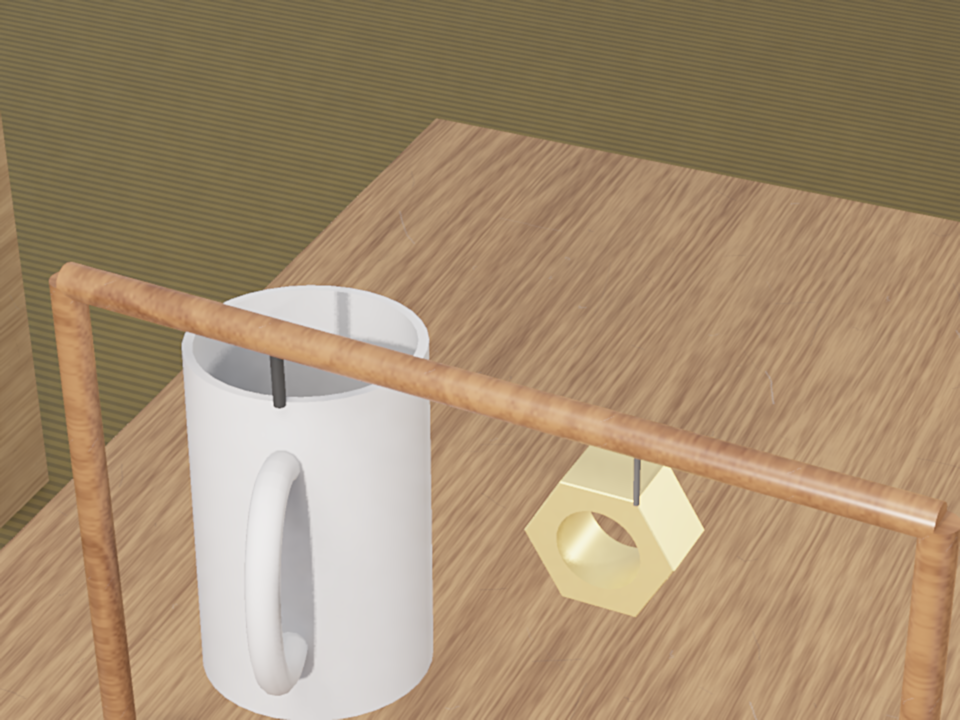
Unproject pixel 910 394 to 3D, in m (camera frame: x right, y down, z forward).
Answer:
(0.247, 0.020, 1.448)

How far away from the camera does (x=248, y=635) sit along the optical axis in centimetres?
70.5

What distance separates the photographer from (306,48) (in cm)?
325.5

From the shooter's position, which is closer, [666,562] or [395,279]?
[666,562]

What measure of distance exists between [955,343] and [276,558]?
0.868 meters

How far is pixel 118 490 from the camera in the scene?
1379 mm

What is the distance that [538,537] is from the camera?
68.5 cm

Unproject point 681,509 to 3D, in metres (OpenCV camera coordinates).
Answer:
(0.054, 0.040, 0.678)

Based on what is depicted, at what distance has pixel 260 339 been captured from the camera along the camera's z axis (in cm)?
69.2

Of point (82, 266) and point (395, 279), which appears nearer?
point (82, 266)

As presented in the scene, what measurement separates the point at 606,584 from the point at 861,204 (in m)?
0.987

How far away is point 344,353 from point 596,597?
0.313 ft

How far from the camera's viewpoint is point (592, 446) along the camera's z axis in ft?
2.249

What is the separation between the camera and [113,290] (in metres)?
0.712

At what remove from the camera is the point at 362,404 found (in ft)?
2.340

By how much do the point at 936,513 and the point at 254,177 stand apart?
2393 millimetres

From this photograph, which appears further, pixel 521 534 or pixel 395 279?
pixel 395 279
